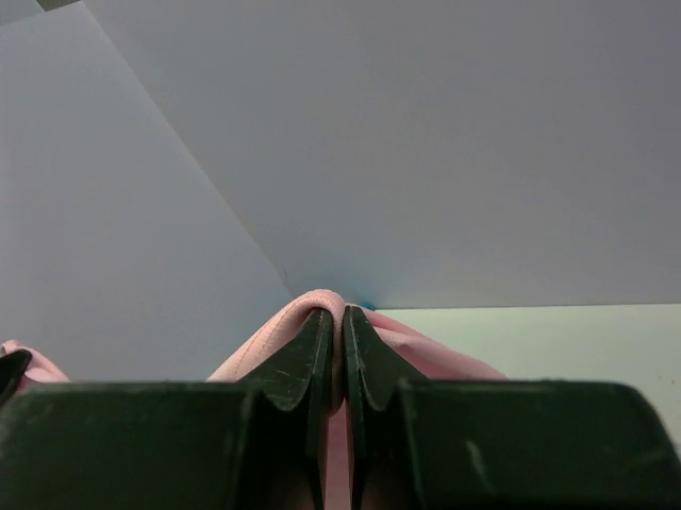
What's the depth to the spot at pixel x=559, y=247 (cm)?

Maybe 77.2 cm.

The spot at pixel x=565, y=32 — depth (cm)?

About 54.2 cm from the camera.

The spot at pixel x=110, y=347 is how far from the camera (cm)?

Roughly 82.2 cm from the viewpoint.

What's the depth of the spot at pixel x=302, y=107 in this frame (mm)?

Somewhere near 790 mm.

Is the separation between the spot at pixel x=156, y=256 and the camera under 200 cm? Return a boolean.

true

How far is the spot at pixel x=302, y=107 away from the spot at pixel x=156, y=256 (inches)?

Estimated: 17.7 in.

